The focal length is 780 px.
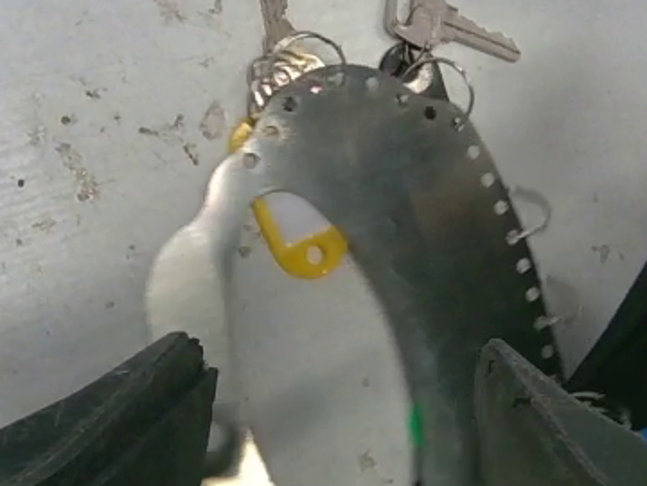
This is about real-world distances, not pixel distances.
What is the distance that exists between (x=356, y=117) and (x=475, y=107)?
0.161 ft

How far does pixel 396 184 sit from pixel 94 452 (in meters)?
0.154

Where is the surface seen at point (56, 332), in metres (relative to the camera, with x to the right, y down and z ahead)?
(-0.065, 0.022, 0.194)

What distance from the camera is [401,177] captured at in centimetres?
23.2

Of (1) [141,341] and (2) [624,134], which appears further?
(2) [624,134]

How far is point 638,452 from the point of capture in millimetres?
87

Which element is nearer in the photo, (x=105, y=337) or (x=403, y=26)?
(x=105, y=337)

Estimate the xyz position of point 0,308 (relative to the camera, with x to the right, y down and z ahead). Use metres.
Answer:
(-0.077, 0.016, 0.190)

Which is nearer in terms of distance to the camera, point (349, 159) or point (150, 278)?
point (150, 278)

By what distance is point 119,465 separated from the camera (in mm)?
98

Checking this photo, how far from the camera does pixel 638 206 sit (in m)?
0.283

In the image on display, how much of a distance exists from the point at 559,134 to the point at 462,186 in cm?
5.4

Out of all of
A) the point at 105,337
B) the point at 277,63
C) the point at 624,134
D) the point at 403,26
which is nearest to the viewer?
the point at 105,337

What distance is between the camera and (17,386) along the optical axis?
0.189 meters

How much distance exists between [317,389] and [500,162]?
0.321 ft

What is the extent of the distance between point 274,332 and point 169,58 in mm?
79

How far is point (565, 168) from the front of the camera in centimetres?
26.9

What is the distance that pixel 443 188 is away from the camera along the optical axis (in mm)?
236

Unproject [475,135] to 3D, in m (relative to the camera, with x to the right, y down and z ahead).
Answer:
(0.048, -0.034, 0.244)

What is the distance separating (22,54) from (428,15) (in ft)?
0.403

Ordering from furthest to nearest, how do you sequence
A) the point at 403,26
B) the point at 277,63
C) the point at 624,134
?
the point at 624,134
the point at 403,26
the point at 277,63

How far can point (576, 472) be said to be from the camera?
3.15 inches

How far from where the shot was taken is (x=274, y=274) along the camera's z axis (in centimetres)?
22.0
